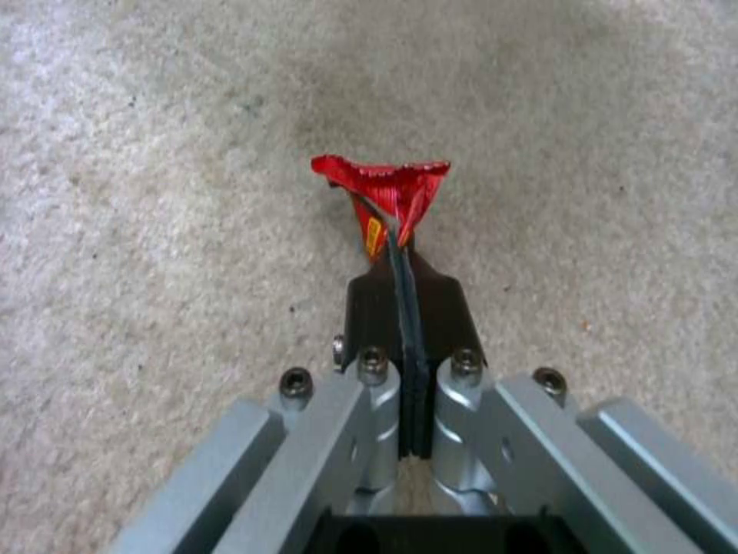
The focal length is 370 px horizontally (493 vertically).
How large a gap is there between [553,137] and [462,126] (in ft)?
0.16

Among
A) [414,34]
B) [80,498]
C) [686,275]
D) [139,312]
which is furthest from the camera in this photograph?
[414,34]

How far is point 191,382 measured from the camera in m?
0.12

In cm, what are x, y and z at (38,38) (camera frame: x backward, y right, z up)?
(-16.9, -15.0, 8.1)

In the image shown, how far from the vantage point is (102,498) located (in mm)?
102

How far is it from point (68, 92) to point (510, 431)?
195 millimetres

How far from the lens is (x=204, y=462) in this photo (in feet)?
0.21

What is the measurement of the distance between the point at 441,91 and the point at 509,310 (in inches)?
3.72

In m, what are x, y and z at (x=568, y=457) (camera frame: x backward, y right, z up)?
(-0.063, 0.033, -0.023)

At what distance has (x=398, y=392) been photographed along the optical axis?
0.299 feet

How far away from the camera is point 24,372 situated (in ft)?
0.37

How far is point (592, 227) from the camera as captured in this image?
0.17 m

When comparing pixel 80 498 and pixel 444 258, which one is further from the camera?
pixel 444 258

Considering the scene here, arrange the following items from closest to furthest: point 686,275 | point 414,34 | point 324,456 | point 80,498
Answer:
point 324,456
point 80,498
point 686,275
point 414,34

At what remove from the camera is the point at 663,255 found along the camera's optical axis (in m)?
0.17

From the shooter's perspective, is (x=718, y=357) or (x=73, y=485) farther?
(x=718, y=357)

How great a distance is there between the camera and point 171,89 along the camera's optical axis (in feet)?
0.55

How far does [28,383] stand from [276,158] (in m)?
0.10

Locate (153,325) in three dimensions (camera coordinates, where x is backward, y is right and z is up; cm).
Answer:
(-12.5, -7.2, -1.2)

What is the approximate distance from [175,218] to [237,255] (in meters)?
0.03

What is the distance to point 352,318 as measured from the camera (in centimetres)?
10.7

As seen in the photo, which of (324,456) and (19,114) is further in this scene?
(19,114)

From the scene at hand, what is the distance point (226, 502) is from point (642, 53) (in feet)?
0.96
